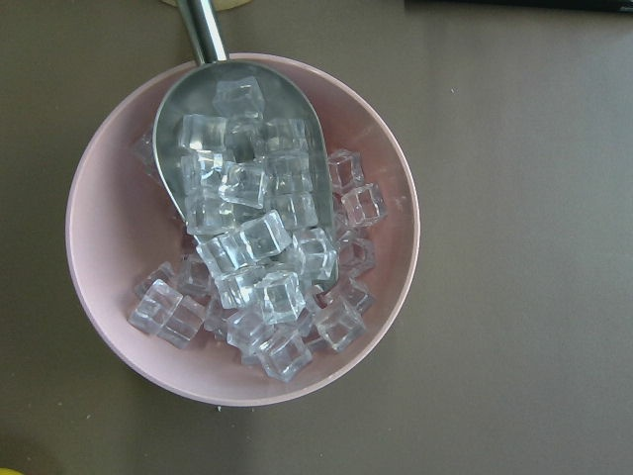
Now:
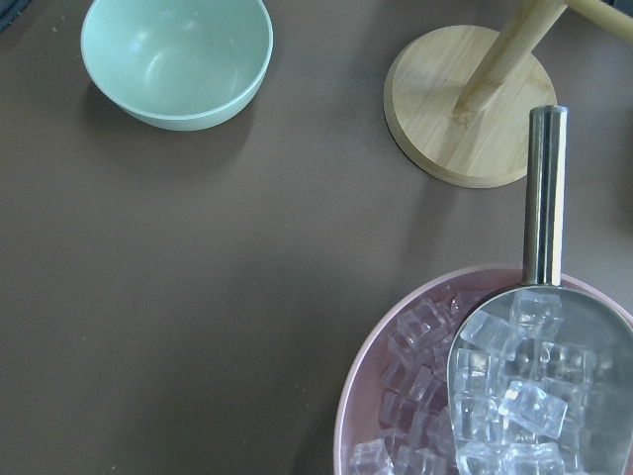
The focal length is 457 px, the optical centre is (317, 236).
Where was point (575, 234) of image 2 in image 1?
[342, 21]
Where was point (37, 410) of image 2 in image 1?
out of view
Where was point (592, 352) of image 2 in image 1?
[294, 120]
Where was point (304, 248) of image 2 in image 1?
[80, 123]
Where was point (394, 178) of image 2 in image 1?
[148, 25]
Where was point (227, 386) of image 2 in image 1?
[49, 266]
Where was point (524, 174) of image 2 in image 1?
out of view
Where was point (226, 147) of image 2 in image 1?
out of view
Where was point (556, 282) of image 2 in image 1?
[222, 58]
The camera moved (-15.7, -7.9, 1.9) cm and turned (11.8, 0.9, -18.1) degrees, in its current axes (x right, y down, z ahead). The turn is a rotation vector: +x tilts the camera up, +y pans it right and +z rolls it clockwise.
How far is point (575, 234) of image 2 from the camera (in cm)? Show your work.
Match in image 1: (342, 21)
Lens distortion: small
Without the rotation = (342, 21) rotated by (-11.8, -0.9, 18.1) degrees = (380, 142)
Shift in x = 380 − 575 = -195 px
Pixels from centre = 380 − 317 = 63 px
Depth = (focal length × move right − pixels from centre × move ahead) ÷ shift = (457 × (-15.7) − 63 × 1.9) ÷ (-195) = (-7174.9 − 119.7) ÷ (-195) = -7294.6 ÷ (-195) = 37.4 cm
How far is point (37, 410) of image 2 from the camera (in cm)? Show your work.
Match in image 1: out of view, so can't triangulate
Depth by eye ≈ 31.0 cm
